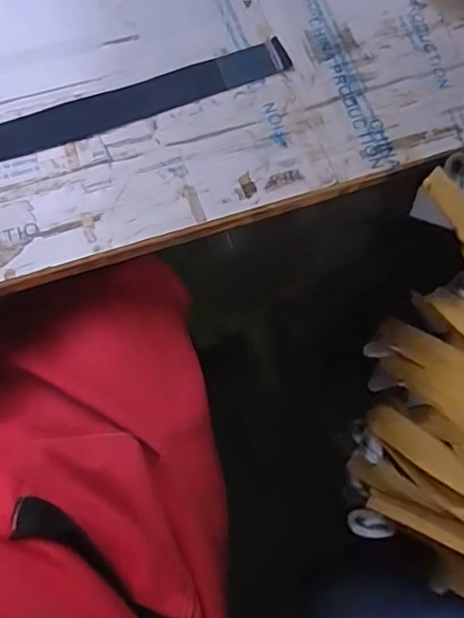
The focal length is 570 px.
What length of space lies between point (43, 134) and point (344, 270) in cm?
45.1

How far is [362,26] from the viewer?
1.832 ft

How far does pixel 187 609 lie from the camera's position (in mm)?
407

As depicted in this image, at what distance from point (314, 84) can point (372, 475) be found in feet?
1.347

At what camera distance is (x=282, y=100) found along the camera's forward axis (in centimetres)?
53.4

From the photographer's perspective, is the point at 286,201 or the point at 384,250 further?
the point at 384,250

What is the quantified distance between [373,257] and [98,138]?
0.424 meters

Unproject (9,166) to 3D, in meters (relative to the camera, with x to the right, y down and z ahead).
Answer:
(-0.200, -0.129, 0.508)

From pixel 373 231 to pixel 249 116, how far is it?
0.291m

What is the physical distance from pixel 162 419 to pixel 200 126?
26.6cm

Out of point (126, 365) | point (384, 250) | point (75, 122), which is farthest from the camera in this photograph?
point (384, 250)

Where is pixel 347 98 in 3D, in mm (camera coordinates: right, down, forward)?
(111, -205, 536)

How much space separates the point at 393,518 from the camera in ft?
2.044

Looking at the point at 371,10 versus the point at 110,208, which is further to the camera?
the point at 371,10

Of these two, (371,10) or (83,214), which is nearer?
(83,214)

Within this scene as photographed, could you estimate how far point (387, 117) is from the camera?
53.4 centimetres

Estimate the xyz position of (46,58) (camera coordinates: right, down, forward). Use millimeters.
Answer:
(-180, -244, 539)

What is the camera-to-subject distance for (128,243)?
49.4 centimetres

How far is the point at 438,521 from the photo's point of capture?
1.867 feet

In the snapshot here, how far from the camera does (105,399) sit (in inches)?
18.29

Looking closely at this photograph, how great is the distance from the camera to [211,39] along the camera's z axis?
0.547 meters

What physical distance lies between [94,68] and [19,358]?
0.283 m

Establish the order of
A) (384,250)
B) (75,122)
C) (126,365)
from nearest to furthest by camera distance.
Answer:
(126,365) → (75,122) → (384,250)
